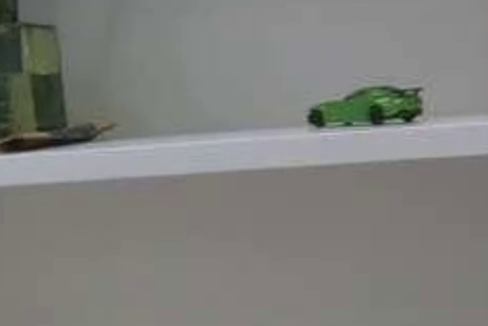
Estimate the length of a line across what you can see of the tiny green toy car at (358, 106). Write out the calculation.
Actual size: about 7.8 cm
Edge pixels: (309, 110), (423, 102)
Apparent size = sqrt((423 - 309)^2 + (110 - 102)^2) = 114 px
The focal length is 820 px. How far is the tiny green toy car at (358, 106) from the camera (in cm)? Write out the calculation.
Depth = focal length * actual size / apparent size = 820 * 7.8 / 114 = 56.1 cm
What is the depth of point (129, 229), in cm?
73.1
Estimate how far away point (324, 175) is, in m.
0.71
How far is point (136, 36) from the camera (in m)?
0.70
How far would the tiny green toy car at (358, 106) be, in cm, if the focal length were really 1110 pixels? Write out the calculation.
Depth = focal length * actual size / apparent size = 1110 * 7.8 / 114 = 75.9 cm
